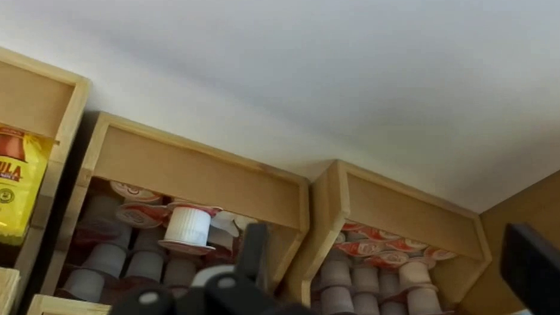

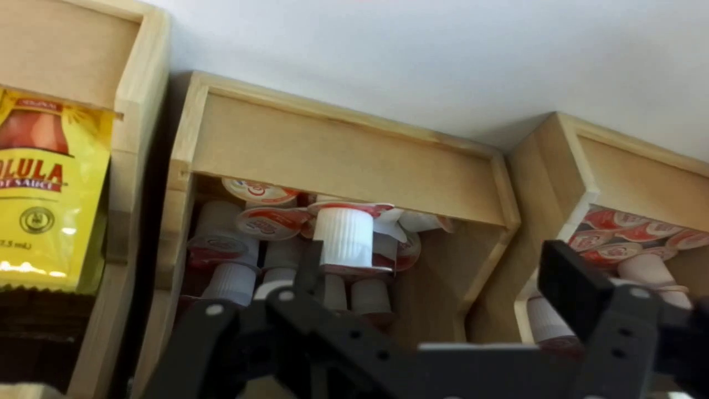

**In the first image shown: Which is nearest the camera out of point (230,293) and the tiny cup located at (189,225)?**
point (230,293)

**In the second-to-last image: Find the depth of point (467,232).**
40.0 cm

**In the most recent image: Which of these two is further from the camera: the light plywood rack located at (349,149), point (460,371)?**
the light plywood rack located at (349,149)

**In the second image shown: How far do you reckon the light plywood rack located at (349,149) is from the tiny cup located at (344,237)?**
4.2 cm

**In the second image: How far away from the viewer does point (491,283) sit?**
22.6 cm

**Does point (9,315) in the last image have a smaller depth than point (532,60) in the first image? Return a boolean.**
true

